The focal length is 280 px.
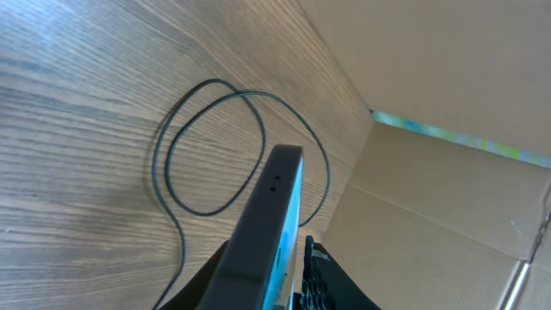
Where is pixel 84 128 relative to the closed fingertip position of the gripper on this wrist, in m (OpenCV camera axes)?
(-0.193, -0.061, 0.186)

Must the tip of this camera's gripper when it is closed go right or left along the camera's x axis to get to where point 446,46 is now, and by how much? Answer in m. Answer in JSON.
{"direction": "right", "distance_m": 0.249}

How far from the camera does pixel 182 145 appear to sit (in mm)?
375

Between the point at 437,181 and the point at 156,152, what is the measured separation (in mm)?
699

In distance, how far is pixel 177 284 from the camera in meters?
0.45

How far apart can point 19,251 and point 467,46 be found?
1.921 feet

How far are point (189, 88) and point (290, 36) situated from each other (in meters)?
0.21

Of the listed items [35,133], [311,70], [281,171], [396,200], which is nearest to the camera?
[281,171]

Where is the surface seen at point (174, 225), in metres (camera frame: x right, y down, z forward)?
(-0.149, 0.102, 0.407)

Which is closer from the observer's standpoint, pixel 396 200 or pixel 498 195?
pixel 498 195

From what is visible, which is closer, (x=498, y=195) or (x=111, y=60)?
(x=111, y=60)

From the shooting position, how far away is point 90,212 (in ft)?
1.02

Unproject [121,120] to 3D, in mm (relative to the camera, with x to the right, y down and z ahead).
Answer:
(-170, -39, 306)

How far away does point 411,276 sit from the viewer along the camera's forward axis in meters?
0.71

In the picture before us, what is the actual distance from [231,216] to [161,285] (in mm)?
150

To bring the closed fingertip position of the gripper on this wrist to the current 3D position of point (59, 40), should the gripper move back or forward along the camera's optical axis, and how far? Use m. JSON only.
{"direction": "forward", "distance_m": 0.149}

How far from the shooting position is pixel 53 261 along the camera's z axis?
11.76 inches

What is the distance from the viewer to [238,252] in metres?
0.07

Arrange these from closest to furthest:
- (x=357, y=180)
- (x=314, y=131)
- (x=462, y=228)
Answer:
1. (x=314, y=131)
2. (x=462, y=228)
3. (x=357, y=180)

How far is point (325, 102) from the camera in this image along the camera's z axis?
0.61 metres

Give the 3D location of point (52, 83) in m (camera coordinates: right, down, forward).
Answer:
(-0.203, -0.065, 0.250)

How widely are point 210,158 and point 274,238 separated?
36.3cm

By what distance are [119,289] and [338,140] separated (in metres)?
0.56

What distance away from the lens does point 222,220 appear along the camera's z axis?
0.48 meters

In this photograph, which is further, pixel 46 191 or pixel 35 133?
pixel 46 191

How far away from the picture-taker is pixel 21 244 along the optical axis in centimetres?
27.2

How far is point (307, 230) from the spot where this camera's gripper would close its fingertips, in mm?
689
